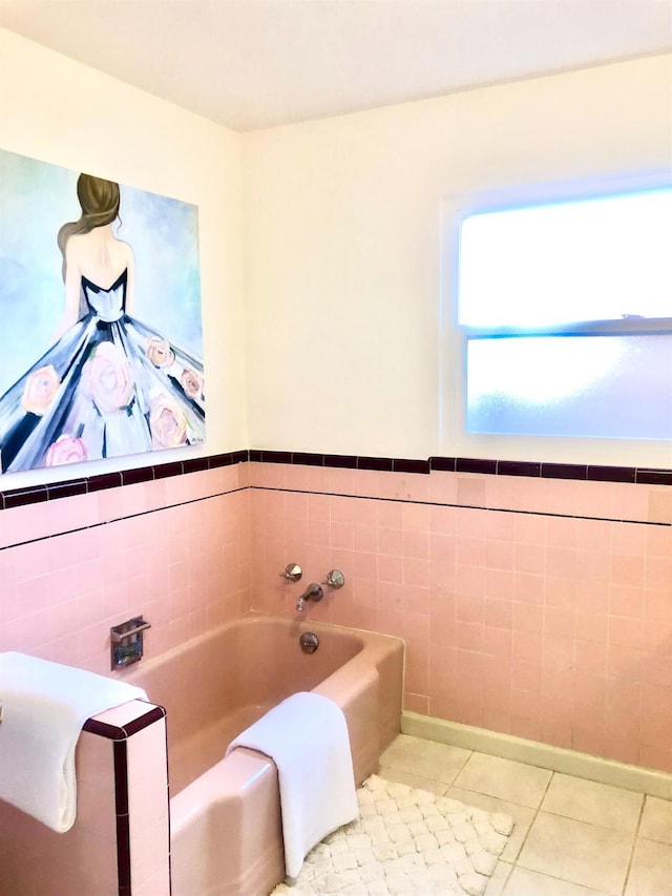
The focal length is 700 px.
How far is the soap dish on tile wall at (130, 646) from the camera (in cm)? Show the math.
Edges: (129, 619), (129, 667)
Physical size ≈ 16.1 cm
Apparent size = 667 - 619 = 48 px
Depth = focal length · physical size / apparent size = 700 · 16.1 / 48 = 234.8 cm
